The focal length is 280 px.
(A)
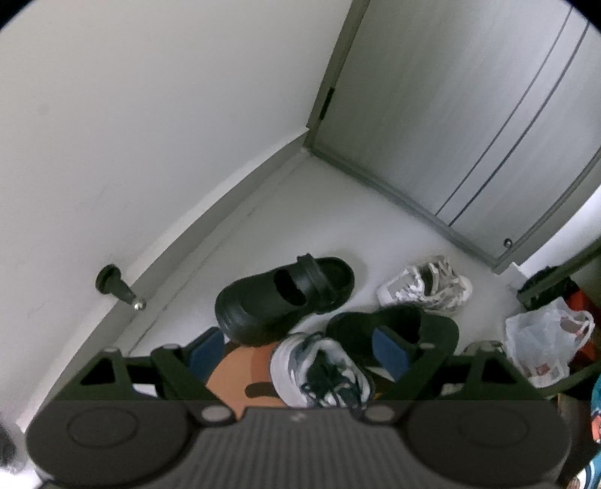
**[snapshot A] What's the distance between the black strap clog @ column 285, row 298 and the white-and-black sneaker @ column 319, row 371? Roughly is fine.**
13 centimeters.

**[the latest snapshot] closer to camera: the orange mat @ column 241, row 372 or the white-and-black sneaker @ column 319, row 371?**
The white-and-black sneaker.

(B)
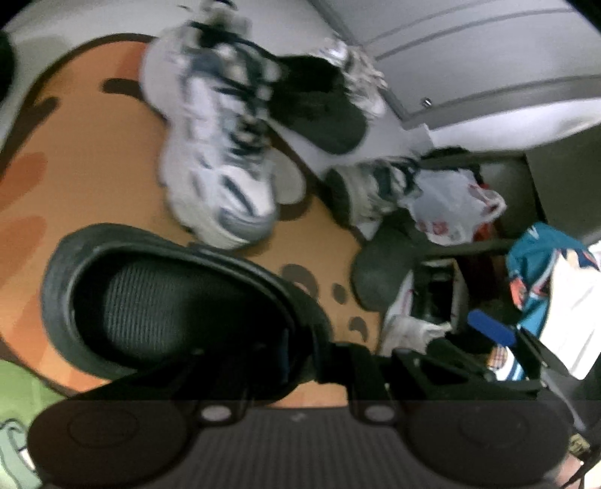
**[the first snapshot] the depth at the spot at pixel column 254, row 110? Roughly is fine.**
44 centimeters.

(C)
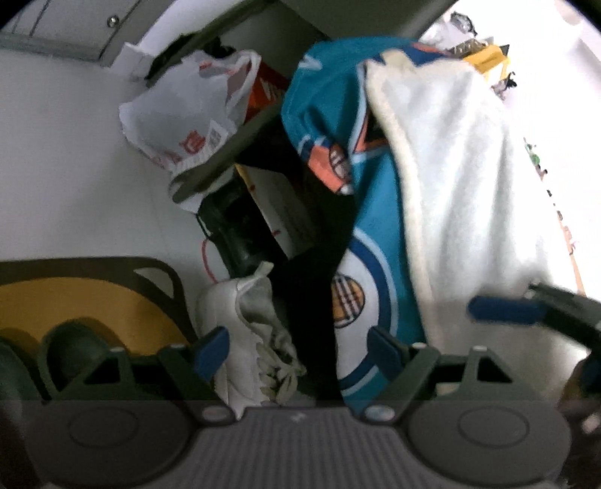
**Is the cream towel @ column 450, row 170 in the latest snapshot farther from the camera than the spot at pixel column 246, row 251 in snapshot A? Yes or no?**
No.

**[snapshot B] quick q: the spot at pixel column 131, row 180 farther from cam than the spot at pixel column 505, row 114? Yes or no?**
No.

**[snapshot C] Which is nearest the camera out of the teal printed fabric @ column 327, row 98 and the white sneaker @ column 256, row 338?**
The teal printed fabric.

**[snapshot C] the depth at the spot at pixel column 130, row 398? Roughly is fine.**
6 centimeters.

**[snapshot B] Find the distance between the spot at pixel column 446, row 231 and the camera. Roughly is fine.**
61 centimeters.

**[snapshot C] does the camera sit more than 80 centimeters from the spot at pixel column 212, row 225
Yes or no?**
No.

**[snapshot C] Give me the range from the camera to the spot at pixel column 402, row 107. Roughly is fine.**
20 centimeters.

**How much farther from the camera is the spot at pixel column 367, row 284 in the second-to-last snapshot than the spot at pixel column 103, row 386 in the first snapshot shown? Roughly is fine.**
34 centimeters.

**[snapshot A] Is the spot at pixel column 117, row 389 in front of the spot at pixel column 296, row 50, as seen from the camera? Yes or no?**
Yes.

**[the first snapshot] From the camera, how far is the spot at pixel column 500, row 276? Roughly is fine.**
70 centimeters.

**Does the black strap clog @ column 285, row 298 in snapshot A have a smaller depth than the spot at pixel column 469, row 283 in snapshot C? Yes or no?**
No.

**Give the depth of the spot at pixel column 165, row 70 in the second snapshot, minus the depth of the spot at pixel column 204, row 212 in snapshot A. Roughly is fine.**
-24 centimeters.

